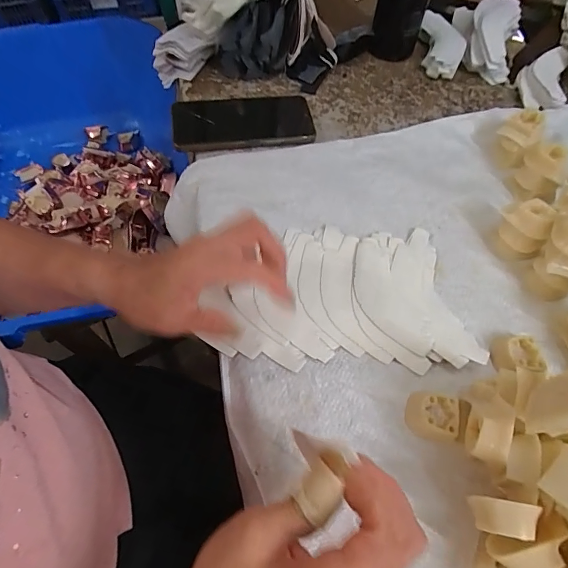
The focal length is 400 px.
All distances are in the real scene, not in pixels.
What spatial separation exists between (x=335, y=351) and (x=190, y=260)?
0.150 m

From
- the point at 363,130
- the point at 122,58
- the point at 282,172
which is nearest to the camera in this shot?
the point at 282,172

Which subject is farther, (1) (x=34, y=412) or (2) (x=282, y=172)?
(2) (x=282, y=172)

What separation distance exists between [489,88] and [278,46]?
289mm

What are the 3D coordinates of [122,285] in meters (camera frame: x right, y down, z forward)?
(-0.111, 0.001, 0.278)

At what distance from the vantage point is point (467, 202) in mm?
435

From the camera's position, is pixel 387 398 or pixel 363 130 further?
pixel 363 130

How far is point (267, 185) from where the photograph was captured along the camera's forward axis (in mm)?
425

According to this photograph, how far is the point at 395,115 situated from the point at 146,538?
520mm

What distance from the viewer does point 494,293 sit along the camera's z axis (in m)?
0.385

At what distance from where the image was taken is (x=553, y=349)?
348mm

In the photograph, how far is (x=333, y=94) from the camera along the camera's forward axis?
51.7cm

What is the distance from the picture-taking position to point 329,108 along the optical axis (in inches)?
19.80

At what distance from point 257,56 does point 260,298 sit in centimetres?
32.6

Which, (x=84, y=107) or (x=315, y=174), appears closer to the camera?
(x=315, y=174)

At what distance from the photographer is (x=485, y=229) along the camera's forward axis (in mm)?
415

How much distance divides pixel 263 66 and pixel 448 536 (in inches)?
20.82

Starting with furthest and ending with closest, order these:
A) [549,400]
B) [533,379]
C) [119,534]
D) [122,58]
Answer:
[122,58] → [119,534] → [533,379] → [549,400]

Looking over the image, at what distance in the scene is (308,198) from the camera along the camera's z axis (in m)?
0.422

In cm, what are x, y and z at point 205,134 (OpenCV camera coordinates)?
(-8.9, -17.0, 45.8)

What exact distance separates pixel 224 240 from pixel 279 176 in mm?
176

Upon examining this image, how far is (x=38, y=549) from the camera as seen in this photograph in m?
0.244

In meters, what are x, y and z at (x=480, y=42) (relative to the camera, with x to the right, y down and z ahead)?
(0.266, -0.327, 0.547)
